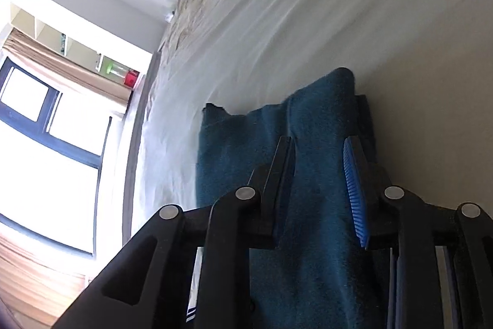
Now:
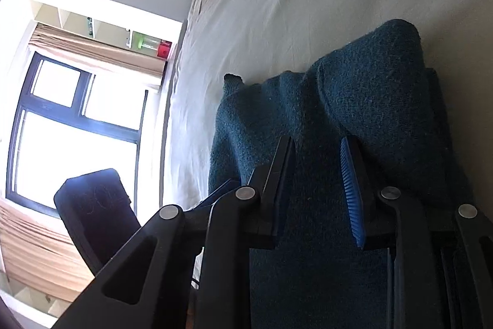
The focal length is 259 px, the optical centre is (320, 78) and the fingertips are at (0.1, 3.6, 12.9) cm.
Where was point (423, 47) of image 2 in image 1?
[358, 91]
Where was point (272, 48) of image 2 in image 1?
[259, 87]
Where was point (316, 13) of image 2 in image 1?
[297, 61]
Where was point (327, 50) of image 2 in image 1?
[296, 89]
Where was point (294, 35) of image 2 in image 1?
[278, 78]
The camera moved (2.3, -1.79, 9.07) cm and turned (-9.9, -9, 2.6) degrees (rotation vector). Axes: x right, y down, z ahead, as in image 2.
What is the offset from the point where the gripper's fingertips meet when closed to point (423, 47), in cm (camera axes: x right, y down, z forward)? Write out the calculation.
Match in image 1: (358, 91)
Lens distortion: too large to triangulate
Depth ≈ 13.6 cm
Right of the camera ≈ 5.8 cm
Down from the camera ≈ -1.7 cm
Offset = (right, down, depth) - fingertips = (5.8, -1.7, 13.6) - (0.1, 3.6, 12.9) = (5.7, -5.3, 0.7) cm
Would the fingertips close on that exact spot? no
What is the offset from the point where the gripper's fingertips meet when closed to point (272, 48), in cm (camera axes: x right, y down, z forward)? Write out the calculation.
Match in image 1: (259, 87)
Lens distortion: small
Without the rotation = (259, 87) rotated by (9.9, 9, -2.6) degrees = (300, 44)
Disparity in x = 300 - 272 = 28 px
Pixels from centre = 300 - 320 = -20 px
Depth = (focal length * move right - pixels from centre * move ahead) / disparity = (259 * 2.3 - (-20) * 9.07) / 28 = (595.7 - (-181.4)) / 28 = 777.1 / 28 = 27.8 cm
Right of the camera = (x - centre x) * depth / focal length = (272 - 320) * 27.8 / 259 = -5.2 cm
Down from the camera = (y - centre y) * depth / focal length = (48 - 78) * 27.8 / 259 = -3.2 cm
Offset = (right, down, depth) - fingertips = (-5.2, -3.2, 27.8) - (0.1, 3.6, 12.9) = (-5.3, -6.8, 14.9) cm
Would the fingertips close on that exact spot? no
